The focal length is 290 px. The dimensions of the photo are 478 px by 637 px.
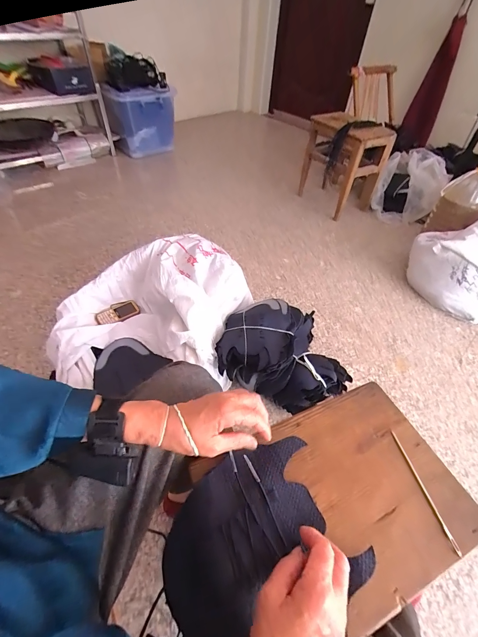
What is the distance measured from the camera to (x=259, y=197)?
136.5 centimetres

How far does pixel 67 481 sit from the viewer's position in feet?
1.160

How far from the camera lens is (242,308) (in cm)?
92.6

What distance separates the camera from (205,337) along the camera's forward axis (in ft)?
2.719

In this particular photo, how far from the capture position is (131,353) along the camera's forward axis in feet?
2.806

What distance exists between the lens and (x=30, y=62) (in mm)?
1956

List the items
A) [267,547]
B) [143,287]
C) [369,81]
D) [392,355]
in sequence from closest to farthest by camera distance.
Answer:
[267,547] → [143,287] → [392,355] → [369,81]

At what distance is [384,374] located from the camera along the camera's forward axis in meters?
1.000

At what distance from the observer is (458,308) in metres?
1.149

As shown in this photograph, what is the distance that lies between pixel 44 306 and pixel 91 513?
99.6 cm

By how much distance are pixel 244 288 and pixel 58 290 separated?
0.822 m

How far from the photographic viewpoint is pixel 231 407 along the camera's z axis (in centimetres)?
34.1

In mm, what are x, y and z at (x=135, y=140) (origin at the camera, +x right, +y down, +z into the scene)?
(-615, -1062, 1747)

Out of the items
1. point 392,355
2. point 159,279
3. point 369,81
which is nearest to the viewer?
point 159,279

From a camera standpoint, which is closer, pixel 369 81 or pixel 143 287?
pixel 143 287

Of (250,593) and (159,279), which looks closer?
(250,593)

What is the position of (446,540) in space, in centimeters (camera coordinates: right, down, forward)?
(25.3, 27.1, 35.8)

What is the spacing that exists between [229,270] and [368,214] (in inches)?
42.79

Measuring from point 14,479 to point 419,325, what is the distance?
4.216ft

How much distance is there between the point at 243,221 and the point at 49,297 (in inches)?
34.98

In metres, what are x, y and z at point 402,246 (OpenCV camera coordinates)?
(0.815, -0.356, 1.455)

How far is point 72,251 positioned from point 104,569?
1.349 m

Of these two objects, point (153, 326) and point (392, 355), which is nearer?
point (153, 326)
